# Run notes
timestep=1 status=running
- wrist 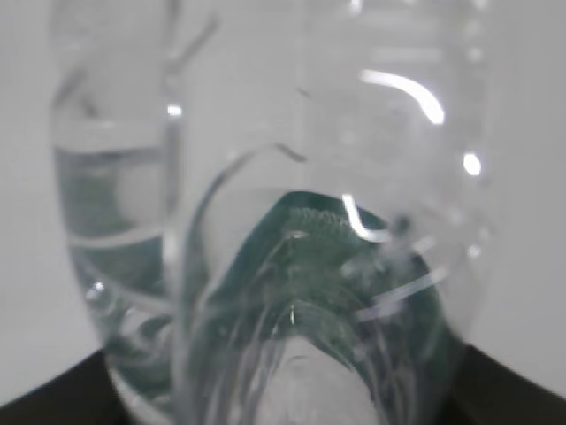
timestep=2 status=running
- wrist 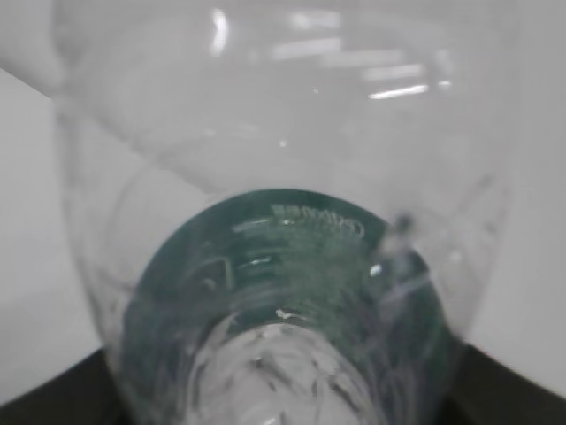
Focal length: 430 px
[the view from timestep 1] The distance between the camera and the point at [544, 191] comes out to 12.7 inches.
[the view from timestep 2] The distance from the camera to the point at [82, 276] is 15.2 inches.
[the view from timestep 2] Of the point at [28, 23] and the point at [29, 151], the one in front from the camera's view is the point at [29, 151].
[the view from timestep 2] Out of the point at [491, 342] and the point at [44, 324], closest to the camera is the point at [44, 324].
